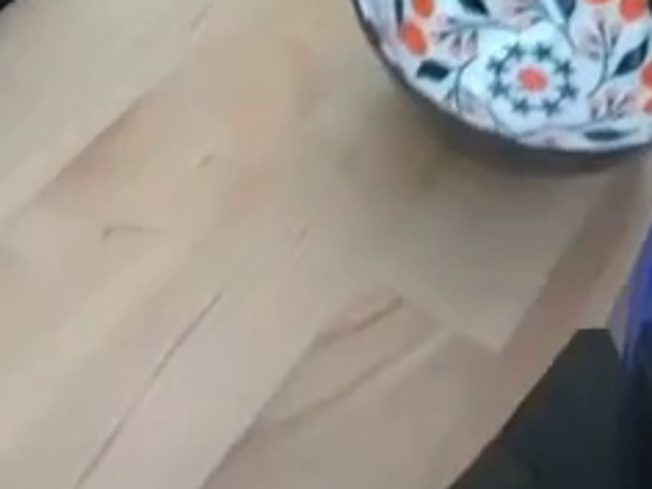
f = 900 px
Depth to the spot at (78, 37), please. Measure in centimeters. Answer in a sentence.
Relative to the camera, the spot at (78, 37) sits at a depth of 31.1 centimeters.

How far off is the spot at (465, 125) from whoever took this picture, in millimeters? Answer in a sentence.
The camera is separated from the spot at (465, 125) by 231 millimeters.

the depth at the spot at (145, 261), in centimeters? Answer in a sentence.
From the viewpoint of this photo, the spot at (145, 261) is 27.4 centimeters away.

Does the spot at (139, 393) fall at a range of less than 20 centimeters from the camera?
No

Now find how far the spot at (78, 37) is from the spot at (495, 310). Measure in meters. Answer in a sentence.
The vector from the spot at (495, 310) to the spot at (78, 37) has a length of 0.161 meters.

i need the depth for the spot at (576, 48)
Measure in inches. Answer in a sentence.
The distance between the lens and the spot at (576, 48) is 11.5 inches.

